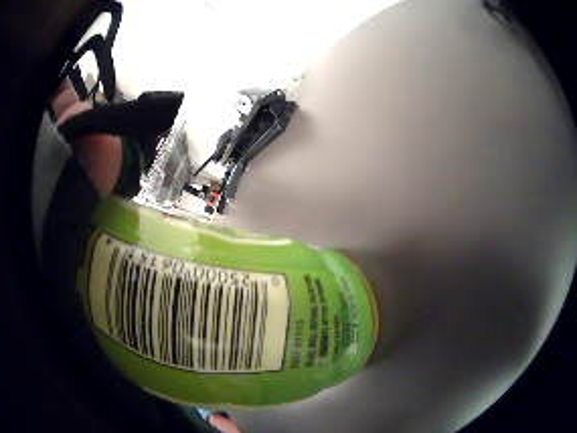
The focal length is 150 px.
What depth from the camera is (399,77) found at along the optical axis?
6.9cm

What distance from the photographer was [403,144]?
79mm

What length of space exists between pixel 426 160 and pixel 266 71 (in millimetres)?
328

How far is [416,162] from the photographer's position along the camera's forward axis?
0.072 metres

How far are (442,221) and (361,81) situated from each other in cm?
14.5

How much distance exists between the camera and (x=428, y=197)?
0.067 m

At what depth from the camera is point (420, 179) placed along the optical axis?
7.1 cm

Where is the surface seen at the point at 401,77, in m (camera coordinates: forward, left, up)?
(0.067, -0.087, 0.108)

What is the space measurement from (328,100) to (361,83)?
0.047 m

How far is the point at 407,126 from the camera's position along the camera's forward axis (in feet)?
0.242

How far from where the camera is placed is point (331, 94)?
0.140 meters

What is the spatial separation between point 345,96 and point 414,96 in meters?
0.079

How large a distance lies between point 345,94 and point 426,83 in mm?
88

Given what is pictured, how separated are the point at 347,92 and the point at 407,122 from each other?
0.276ft

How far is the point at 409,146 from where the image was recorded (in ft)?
0.246

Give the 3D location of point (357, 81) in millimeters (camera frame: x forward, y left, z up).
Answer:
(107, -66, 135)

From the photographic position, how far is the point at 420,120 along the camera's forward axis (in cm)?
6.4

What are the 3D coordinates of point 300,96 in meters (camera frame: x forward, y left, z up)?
(0.189, -0.014, 0.183)
